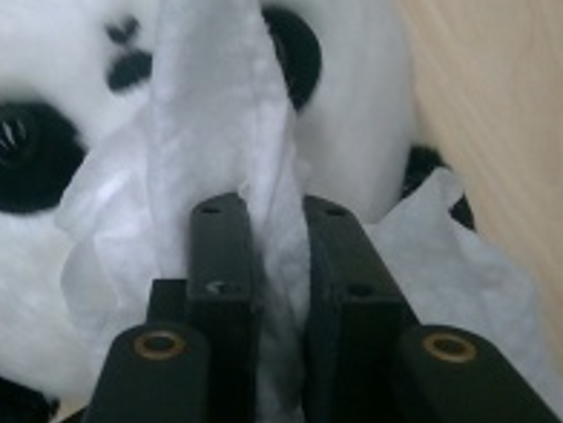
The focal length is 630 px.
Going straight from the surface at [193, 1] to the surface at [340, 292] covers 4 cm.
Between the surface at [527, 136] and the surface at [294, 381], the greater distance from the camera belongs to the surface at [527, 136].
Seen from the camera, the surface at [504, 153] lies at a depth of 21 cm.
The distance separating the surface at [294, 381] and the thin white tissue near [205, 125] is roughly 4 cm.
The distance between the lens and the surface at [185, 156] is 9 cm.
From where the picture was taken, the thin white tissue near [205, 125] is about 9 cm away.
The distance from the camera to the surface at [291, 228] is 8 cm.
